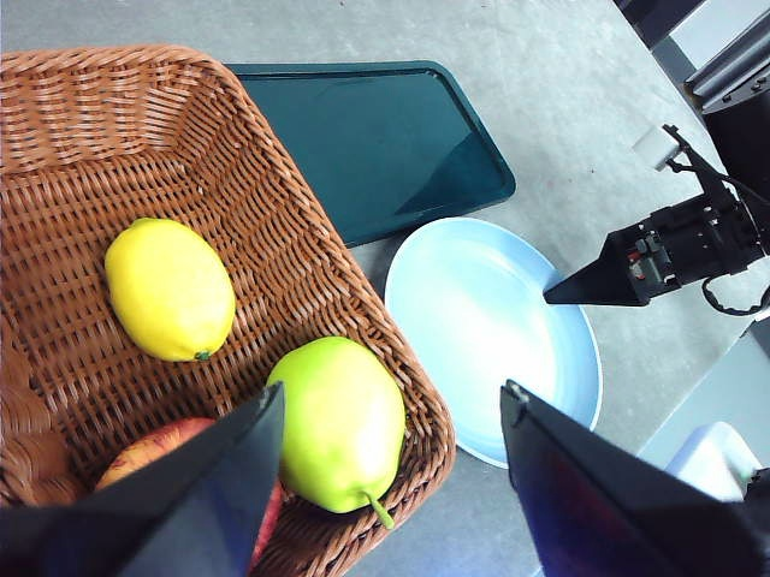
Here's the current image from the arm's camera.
> Within the frame, could more equal-width items be lined up side by side to the right of the lemon than to its left?
Yes
> With the gripper at the image centre, which of its sides is less likely to bump the lemon, right or left?
Right
